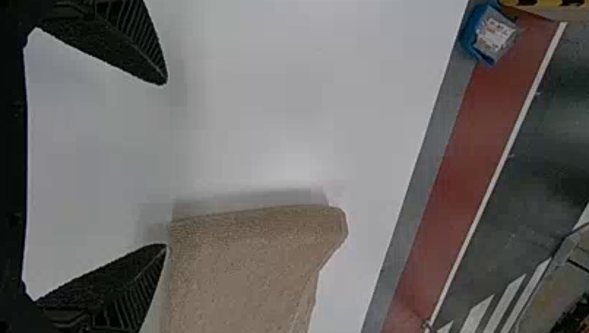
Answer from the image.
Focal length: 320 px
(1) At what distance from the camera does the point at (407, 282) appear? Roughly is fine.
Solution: Maybe 254 centimetres.
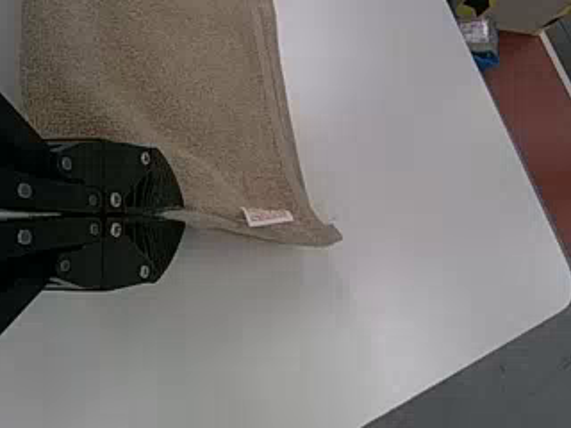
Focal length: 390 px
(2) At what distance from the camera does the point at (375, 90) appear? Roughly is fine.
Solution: Maybe 36 centimetres.
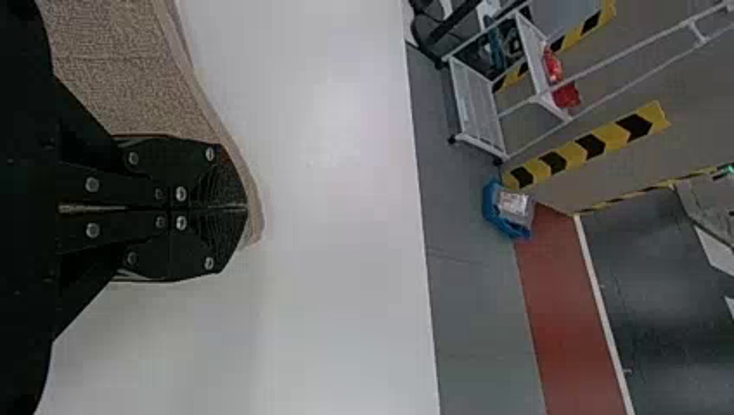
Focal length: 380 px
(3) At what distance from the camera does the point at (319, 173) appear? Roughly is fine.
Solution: Maybe 31 centimetres.
